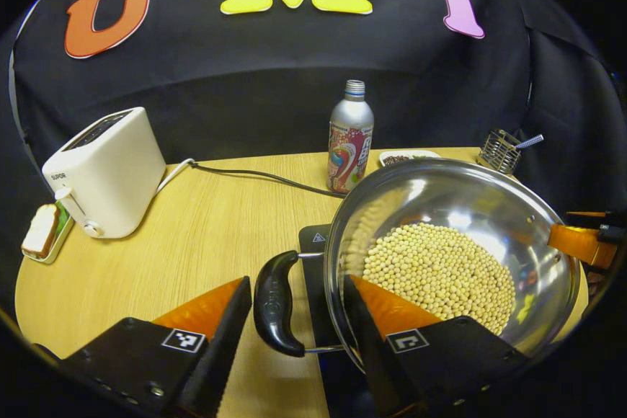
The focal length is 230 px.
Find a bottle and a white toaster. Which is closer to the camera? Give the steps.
Bottle: at (351, 117), depth ≈ 25.5 cm
White toaster: at (104, 171), depth ≈ 21.0 cm
Compare the depths: 21.0 < 25.5
Answer: white toaster
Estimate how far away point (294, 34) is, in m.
0.39
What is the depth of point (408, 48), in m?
0.43
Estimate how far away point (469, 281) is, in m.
0.15
